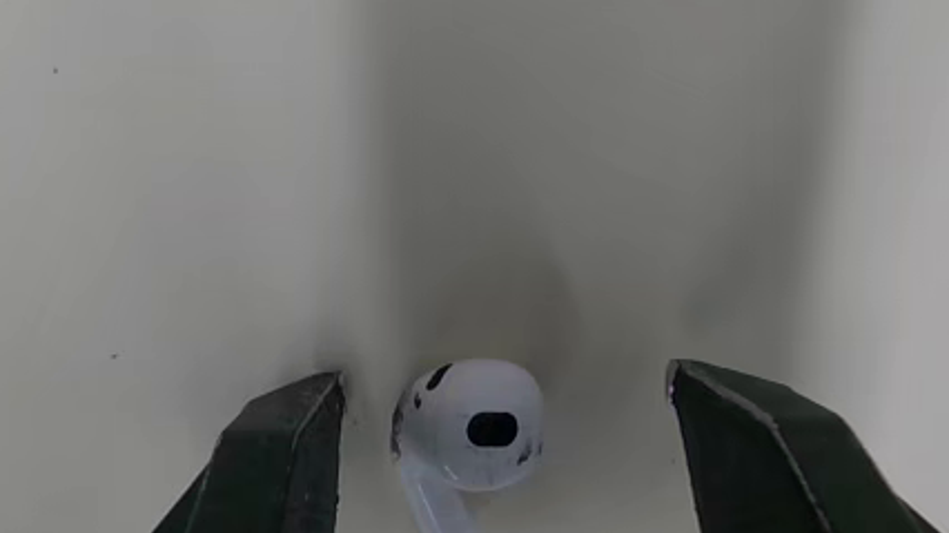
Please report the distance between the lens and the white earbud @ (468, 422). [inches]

It's about 3.8in away.

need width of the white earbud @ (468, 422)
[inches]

That'd be about 0.6in.

